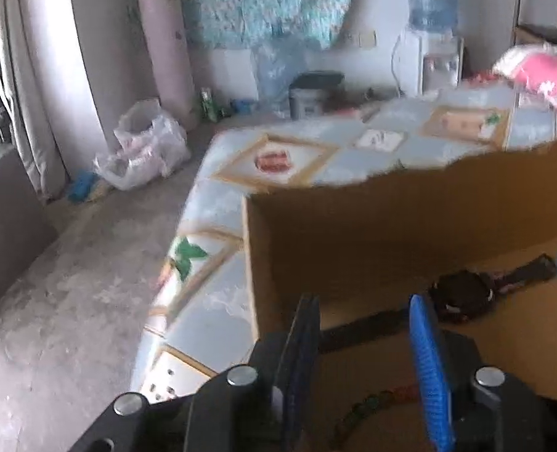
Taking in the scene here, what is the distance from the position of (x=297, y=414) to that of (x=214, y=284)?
0.275 metres

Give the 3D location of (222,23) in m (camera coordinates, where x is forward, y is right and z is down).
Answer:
(1.790, -0.342, -1.048)

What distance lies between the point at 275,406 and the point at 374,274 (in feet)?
0.768

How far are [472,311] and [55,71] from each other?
5.846 ft

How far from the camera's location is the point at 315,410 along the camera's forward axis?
233 mm

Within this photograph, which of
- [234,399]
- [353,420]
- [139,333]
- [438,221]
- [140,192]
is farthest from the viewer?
[140,192]

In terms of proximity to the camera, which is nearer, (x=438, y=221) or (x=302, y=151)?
(x=438, y=221)

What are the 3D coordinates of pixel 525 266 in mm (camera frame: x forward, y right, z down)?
(273, 208, 37)

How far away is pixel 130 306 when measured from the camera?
102.1cm

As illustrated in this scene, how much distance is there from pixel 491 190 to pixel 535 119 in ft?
1.131

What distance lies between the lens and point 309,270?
0.940 feet

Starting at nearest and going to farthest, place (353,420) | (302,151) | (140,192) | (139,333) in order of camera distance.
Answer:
(353,420), (302,151), (139,333), (140,192)

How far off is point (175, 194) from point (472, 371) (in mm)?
1452

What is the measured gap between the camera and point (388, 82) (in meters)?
1.922

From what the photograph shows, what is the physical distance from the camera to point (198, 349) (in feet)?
0.968

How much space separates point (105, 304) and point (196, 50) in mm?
1430

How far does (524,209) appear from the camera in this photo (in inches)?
11.21

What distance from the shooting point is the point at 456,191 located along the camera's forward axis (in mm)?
268

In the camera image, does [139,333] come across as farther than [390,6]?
No

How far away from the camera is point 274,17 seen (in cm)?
176.5

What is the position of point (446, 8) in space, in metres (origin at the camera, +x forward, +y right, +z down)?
(1.517, 0.780, -1.090)

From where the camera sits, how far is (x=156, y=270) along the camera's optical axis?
112.3 centimetres

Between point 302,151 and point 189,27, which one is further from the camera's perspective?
point 189,27
